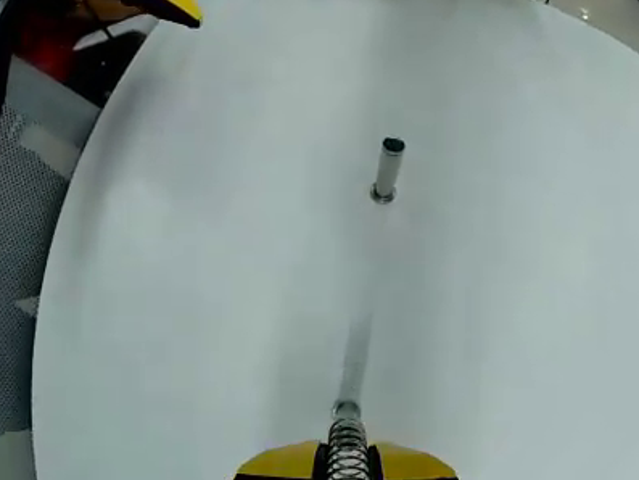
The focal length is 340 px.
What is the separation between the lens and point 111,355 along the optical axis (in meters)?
0.20

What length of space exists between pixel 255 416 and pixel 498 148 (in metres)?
0.26

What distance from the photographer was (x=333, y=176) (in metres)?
0.23

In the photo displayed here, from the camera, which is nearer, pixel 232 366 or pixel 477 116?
pixel 232 366

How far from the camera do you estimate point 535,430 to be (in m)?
0.17

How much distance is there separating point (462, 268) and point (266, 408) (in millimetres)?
151

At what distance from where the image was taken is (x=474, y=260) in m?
0.21

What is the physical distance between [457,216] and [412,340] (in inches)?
3.49

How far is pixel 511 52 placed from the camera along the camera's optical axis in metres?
0.27

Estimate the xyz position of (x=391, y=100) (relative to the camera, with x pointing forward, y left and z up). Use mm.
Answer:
(251, -55, 112)

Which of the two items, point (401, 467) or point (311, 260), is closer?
point (401, 467)

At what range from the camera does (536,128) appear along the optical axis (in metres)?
0.24

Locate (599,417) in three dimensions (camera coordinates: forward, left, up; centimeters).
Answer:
(16.1, -20.7, -12.1)

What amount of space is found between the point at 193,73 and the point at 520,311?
333mm

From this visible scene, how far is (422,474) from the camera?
7.5 centimetres

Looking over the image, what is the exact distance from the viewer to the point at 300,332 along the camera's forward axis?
198 mm

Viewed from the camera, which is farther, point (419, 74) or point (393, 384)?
point (419, 74)

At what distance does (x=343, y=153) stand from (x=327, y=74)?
8.4cm

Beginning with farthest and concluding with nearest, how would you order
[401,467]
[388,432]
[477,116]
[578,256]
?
1. [477,116]
2. [578,256]
3. [388,432]
4. [401,467]

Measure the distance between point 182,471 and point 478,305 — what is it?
8.80 inches

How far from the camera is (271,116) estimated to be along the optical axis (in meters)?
0.25

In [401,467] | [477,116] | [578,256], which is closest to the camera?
[401,467]

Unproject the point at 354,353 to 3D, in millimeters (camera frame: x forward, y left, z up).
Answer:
(192, -21, -66)
